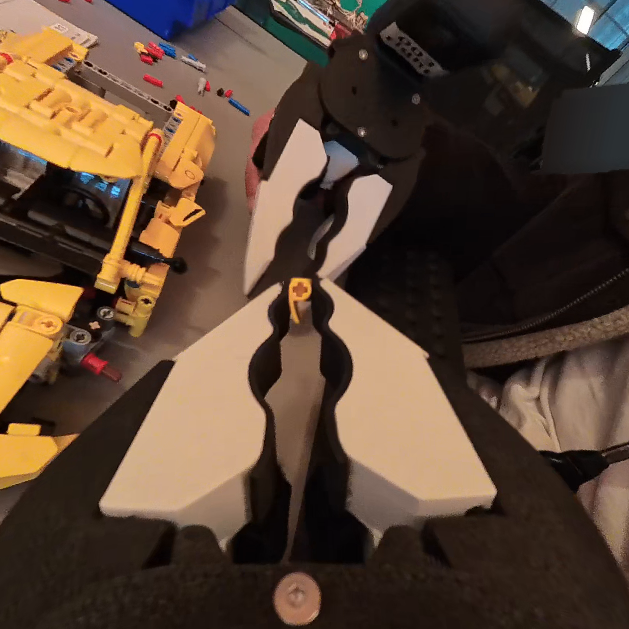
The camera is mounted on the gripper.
> distance from the point at (418,301) to the point at (5,447), in cm? Leave out the unit.
27.5
> How much distance separates the camera from the point at (512,466), in cm? Leave out the unit.
7.1
> Report the depth value at the point at (5,447). Answer in cm. Leave out the unit.
11.7
> Which is at a greater distance from the camera, the point at (202,580) or the point at (131,126)?
point at (131,126)
> The point at (418,301) vs the point at (485,229): is the first one nearer the camera? (Y/N)
Y
> From where this photo was taken, how far away is the point at (537,328), in cm? Leave out the unit.
34.3
